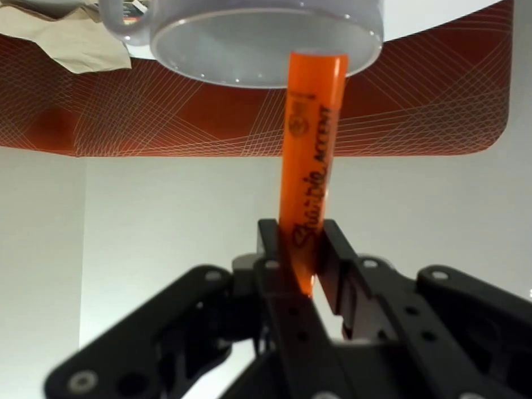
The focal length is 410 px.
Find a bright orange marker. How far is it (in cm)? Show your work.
Pixel: (316, 77)
Edge pixels: (282, 168), (329, 175)
Apparent size = sqrt((329 - 282)^2 + (175 - 168)^2) = 48 px
True size: about 1.6 cm
Distance = focal length * true size / apparent size = 410 * 1.6 / 48 = 13.7 cm
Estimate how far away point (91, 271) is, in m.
1.750
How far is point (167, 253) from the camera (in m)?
1.601
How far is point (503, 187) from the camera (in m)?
1.104
